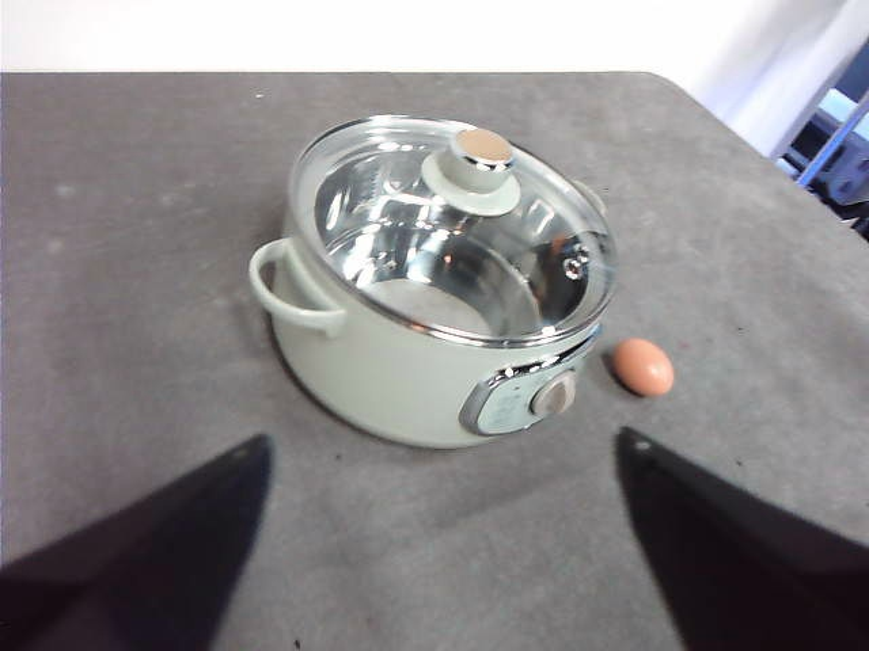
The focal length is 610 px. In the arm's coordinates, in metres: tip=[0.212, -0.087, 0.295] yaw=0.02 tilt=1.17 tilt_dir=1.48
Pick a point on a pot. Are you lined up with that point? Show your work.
Pot: at (439, 294)
Spot straight below the gripper: below the image
Offset right in the image: about 0.058 m
Offset up in the image: about 0.343 m
Image right, in the arm's axes = (cos(yaw), sin(yaw)) = (cos(0.02), sin(0.02)) = (1.000, 0.020)
Image up, in the arm's axes = (-sin(yaw), cos(yaw)) = (-0.020, 1.000)
Move = offset right * image right + offset up * image up = 0.058 * (1.000, 0.020) + 0.343 * (-0.020, 1.000) = (0.051, 0.344) m
Goal = tip + move = (0.212, -0.087) + (0.051, 0.344) = (0.263, 0.257) m
Length of the move = sqrt(0.051^2 + 0.344^2) = 0.348 m
Lined up (within 0.02 m)? 0.348 >= 0.02, so no
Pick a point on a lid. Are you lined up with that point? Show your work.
Lid: at (397, 229)
Spot straight below the gripper: below the image
Offset right in the image: about 0.009 m
Offset up in the image: about 0.347 m
Image right, in the arm's axes = (cos(yaw), sin(yaw)) = (cos(0.02), sin(0.02)) = (1.000, 0.020)
Image up, in the arm's axes = (-sin(yaw), cos(yaw)) = (-0.020, 1.000)
Move = offset right * image right + offset up * image up = 0.009 * (1.000, 0.020) + 0.347 * (-0.020, 1.000) = (0.002, 0.347) m
Goal = tip + move = (0.212, -0.087) + (0.002, 0.347) = (0.214, 0.260) m
Length of the move = sqrt(0.002^2 + 0.347^2) = 0.347 m
Lined up (within 0.02 m)? 0.347 >= 0.02, so no
